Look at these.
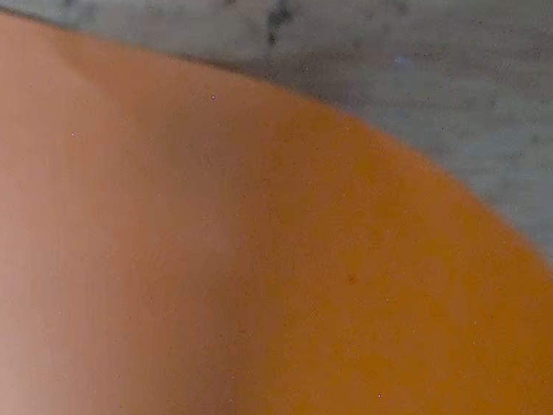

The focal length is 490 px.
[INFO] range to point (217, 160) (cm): 6.9
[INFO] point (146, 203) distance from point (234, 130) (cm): 1.5
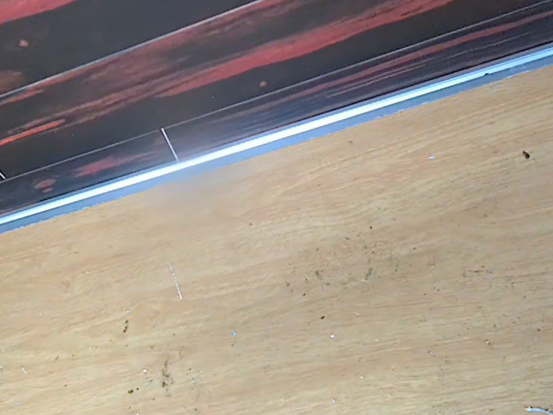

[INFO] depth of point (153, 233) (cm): 56.8
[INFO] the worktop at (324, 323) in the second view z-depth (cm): 45.6
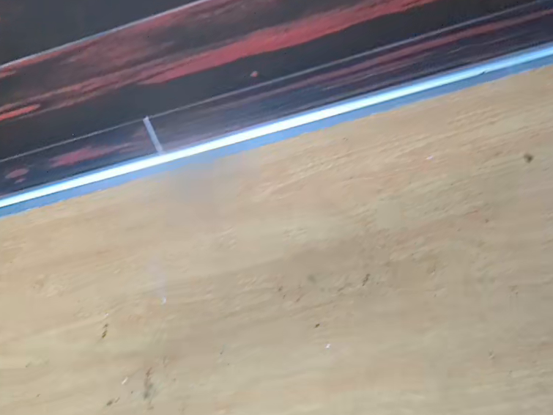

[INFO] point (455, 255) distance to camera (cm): 45.9
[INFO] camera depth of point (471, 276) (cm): 44.5
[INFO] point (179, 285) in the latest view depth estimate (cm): 47.4
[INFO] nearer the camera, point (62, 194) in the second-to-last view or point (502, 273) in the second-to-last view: point (502, 273) in the second-to-last view
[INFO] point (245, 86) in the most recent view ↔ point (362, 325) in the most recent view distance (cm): 29.2
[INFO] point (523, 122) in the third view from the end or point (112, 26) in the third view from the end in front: point (112, 26) in the third view from the end
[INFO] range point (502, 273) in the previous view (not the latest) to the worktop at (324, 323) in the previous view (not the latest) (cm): 15.5
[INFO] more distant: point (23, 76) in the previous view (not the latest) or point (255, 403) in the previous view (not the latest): point (23, 76) in the previous view (not the latest)
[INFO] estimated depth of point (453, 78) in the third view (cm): 61.4
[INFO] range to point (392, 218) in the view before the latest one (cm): 51.7
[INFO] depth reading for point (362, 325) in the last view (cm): 42.6
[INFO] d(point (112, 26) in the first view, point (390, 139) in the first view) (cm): 4.2
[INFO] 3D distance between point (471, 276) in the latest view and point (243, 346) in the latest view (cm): 20.0
